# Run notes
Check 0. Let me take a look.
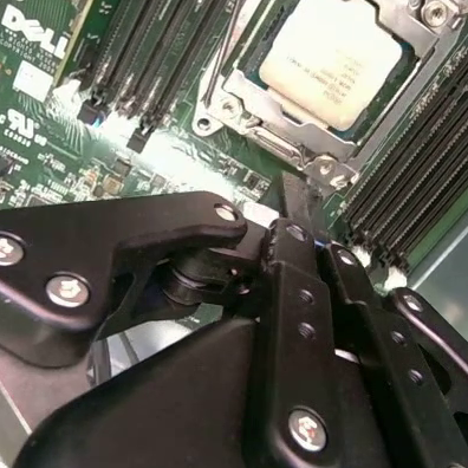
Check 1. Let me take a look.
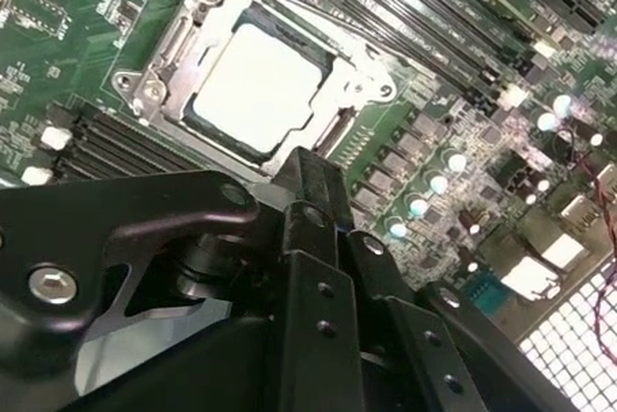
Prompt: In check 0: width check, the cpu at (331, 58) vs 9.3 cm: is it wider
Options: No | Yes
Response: No

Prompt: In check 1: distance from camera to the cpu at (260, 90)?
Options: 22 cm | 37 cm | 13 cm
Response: 22 cm

